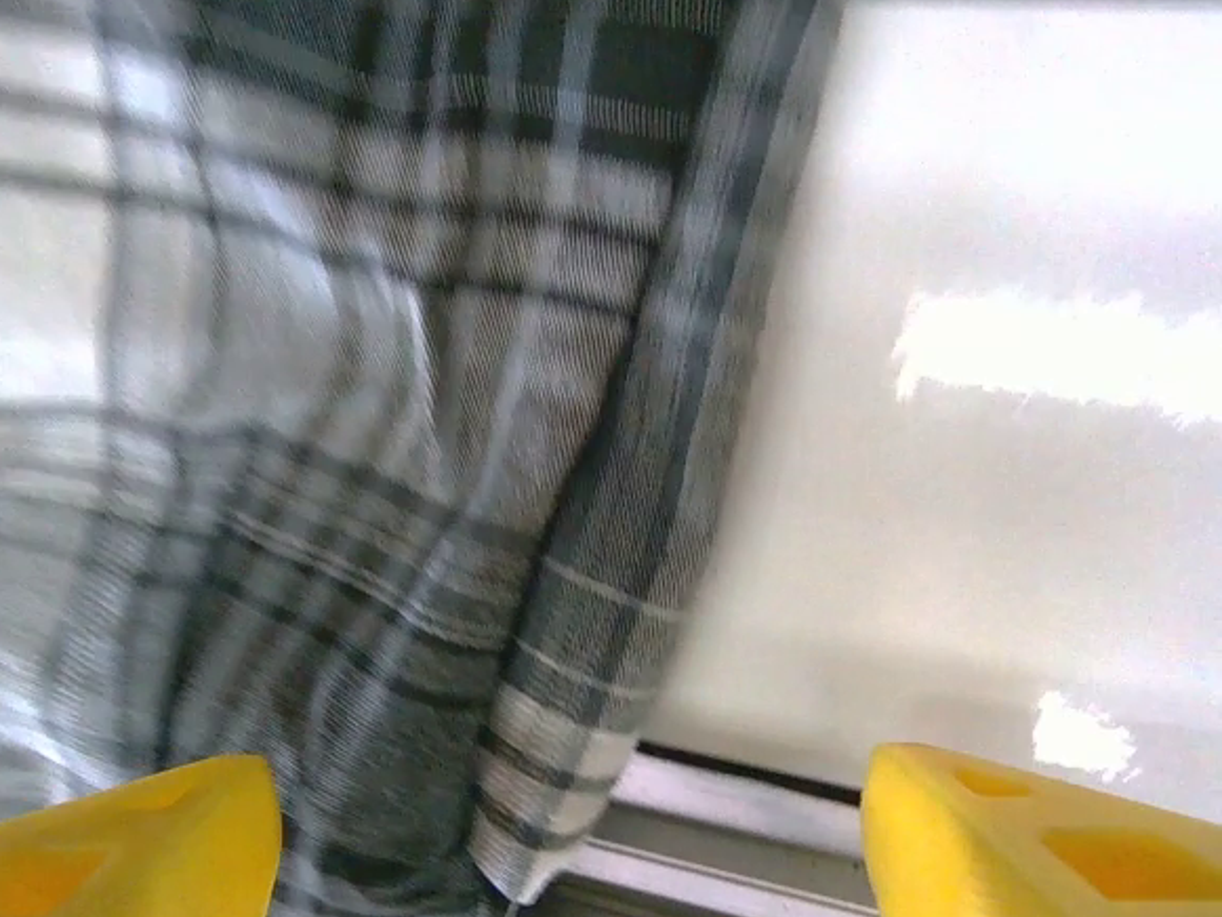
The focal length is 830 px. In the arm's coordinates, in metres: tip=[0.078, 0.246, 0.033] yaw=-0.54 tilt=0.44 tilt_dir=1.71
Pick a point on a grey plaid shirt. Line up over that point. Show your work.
Grey plaid shirt: at (322, 308)
Where the gripper would land: (602, 736)
Offset right in the image ~ -0.039 m
Offset up in the image ~ 0.057 m
Image right, in the arm's axes = (cos(yaw), sin(yaw)) = (cos(-0.54), sin(-0.54)) = (0.858, -0.514)
Image up, in the arm's axes = (-sin(yaw), cos(yaw)) = (0.514, 0.858)
Move = offset right * image right + offset up * image up = -0.039 * (0.858, -0.514) + 0.057 * (0.514, 0.858) = (-0.004, 0.069) m
New position = tip + move = (0.078, 0.246) + (-0.004, 0.069) = (0.074, 0.315) m
Length of the move = sqrt((-0.004)**2 + 0.069**2) = 0.069 m
Lined up before moving (within 0.02 m)? 0.069 >= 0.02, so no
